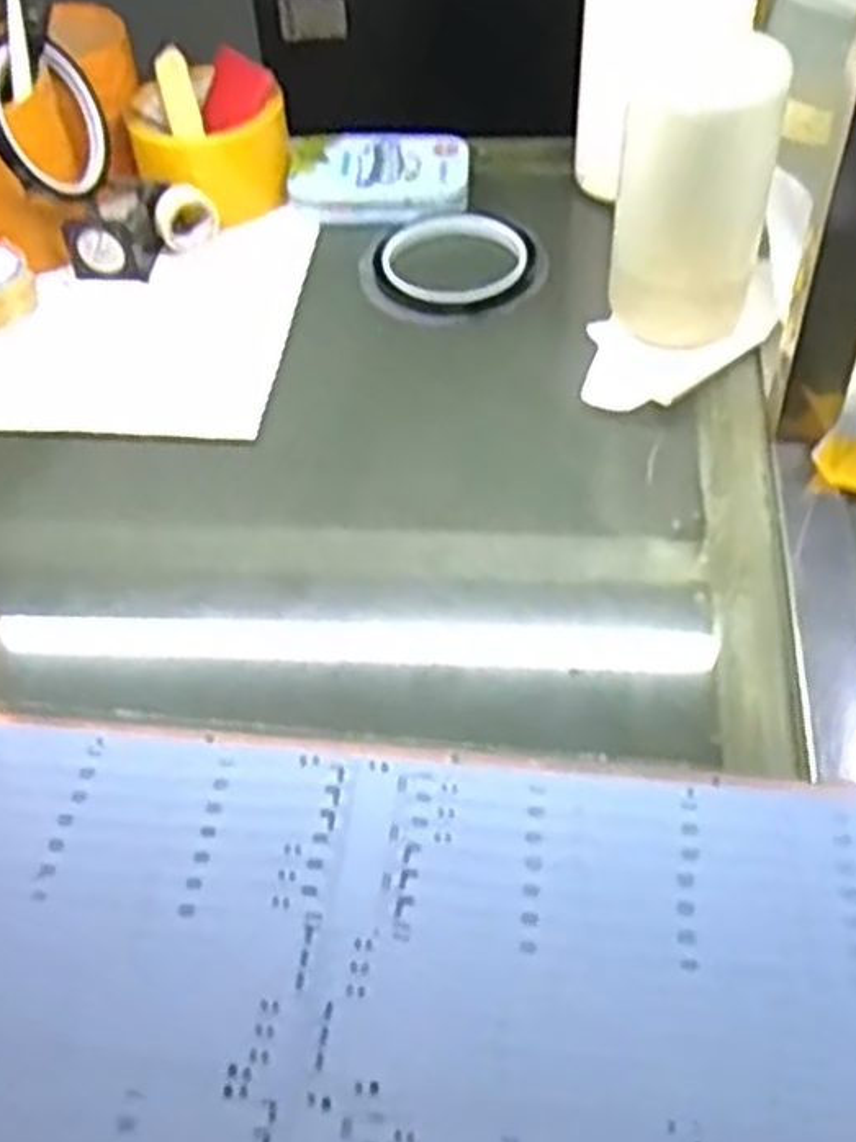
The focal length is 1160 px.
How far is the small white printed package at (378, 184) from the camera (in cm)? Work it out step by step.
Endpoints: (288, 178), (469, 178)
Real span ~ 11.0 cm
Apparent span = 469 - 288 = 181 px
Depth = focal length * real span / apparent span = 1160 * 11.0 / 181 = 70.5 cm
